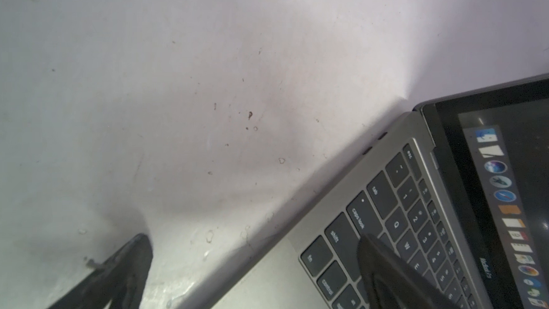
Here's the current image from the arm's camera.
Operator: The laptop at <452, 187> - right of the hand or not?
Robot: yep
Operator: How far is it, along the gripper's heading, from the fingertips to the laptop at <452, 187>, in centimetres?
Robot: 5.7
